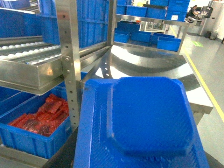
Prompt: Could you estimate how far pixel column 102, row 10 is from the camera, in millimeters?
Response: 984

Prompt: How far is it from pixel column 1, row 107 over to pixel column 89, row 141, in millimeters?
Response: 1087

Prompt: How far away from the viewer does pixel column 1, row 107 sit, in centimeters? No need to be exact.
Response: 89

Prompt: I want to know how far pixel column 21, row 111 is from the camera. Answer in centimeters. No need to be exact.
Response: 88

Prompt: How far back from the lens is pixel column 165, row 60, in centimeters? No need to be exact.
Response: 95

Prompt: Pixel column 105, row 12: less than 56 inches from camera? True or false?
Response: True.

